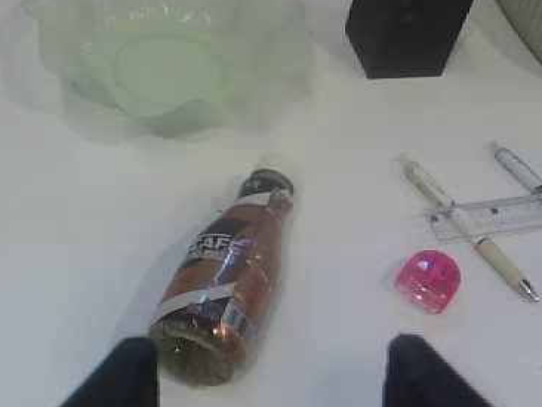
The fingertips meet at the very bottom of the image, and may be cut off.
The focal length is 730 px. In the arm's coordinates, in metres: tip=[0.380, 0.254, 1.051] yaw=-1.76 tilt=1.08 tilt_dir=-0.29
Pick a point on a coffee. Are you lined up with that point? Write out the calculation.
Coffee: pixel (224, 276)
Going straight down, the gripper lands: below the picture
Offset right in the picture ≈ 0.018 m
Offset up in the picture ≈ 0.175 m
Picture right, in the arm's axes = (cos(yaw), sin(yaw)) = (cos(-1.76), sin(-1.76)) = (-0.188, -0.982)
Picture up, in the arm's axes = (-sin(yaw), cos(yaw)) = (0.982, -0.188)
Move = offset right × picture right + offset up × picture up = 0.018 × (-0.188, -0.982) + 0.175 × (0.982, -0.188) = (0.168, -0.051) m
Goal = tip + move = (0.380, 0.254) + (0.168, -0.051) = (0.548, 0.203) m
Length of the move = √(0.168² + (-0.051)²) = 0.176 m
Lined up (within 0.02 m)? 0.176 ≥ 0.02, so no
